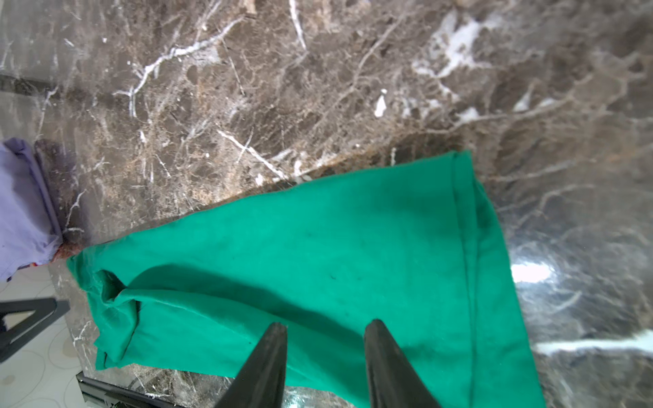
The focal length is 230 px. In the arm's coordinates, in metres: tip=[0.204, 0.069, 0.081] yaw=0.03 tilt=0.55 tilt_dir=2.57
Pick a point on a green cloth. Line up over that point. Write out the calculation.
Green cloth: pixel (336, 252)
Where the gripper would land: (371, 269)
Offset right in the image ≈ -0.025 m
Offset up in the image ≈ 0.007 m
Image right, in the arm's axes = (cos(yaw), sin(yaw)) = (cos(0.03), sin(0.03)) = (1.000, 0.030)
Image up, in the arm's axes = (-sin(yaw), cos(yaw)) = (-0.030, 1.000)
Move = offset right × image right + offset up × image up = -0.025 × (1.000, 0.030) + 0.007 × (-0.030, 1.000) = (-0.025, 0.006) m
Goal = tip + move = (0.204, 0.069) + (-0.025, 0.006) = (0.179, 0.075) m
Length of the move = √((-0.025)² + 0.006²) = 0.026 m
Already lined up (within 0.02 m)? 0.026 ≥ 0.02, so no
